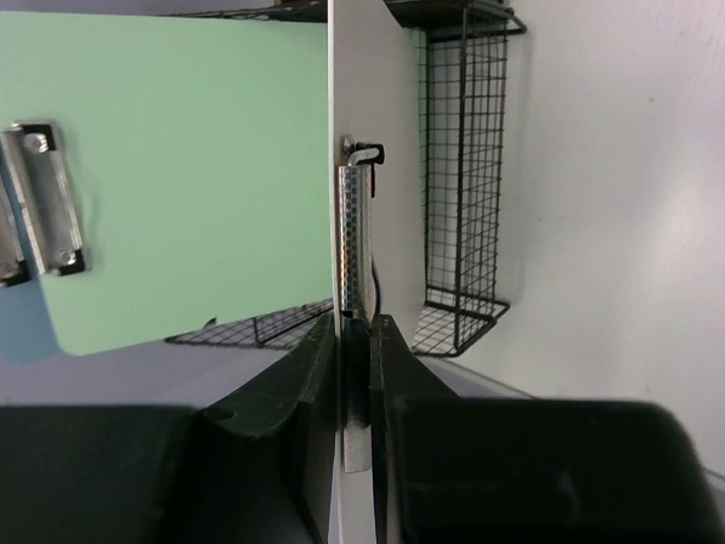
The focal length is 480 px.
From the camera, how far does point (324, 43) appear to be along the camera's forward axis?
34.5cm

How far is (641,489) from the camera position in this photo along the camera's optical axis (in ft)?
0.10

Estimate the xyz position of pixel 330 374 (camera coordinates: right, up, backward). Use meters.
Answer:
(-0.007, -0.025, -0.114)

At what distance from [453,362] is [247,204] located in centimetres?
30.1

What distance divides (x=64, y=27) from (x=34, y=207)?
0.11 metres

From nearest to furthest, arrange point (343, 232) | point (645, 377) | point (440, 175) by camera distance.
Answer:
point (343, 232) → point (645, 377) → point (440, 175)

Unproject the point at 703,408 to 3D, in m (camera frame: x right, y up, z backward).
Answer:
(0.281, -0.112, -0.378)

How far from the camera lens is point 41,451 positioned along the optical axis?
0.03m

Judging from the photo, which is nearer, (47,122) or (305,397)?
(305,397)

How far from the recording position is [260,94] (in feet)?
1.10

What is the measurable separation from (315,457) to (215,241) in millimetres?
280

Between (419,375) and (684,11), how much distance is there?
36.1 cm

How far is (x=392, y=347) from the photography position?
0.370 feet

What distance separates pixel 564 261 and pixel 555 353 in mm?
93

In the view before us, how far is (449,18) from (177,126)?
223 mm

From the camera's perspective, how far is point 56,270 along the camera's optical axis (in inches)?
12.12

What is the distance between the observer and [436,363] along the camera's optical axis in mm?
555

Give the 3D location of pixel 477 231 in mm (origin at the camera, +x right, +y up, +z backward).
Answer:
(113, 40, -462)

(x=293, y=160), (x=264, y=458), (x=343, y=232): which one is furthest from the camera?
(x=293, y=160)

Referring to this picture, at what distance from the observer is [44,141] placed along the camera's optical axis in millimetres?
287

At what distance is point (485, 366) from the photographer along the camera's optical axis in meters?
0.50

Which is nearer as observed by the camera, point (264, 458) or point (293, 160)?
point (264, 458)
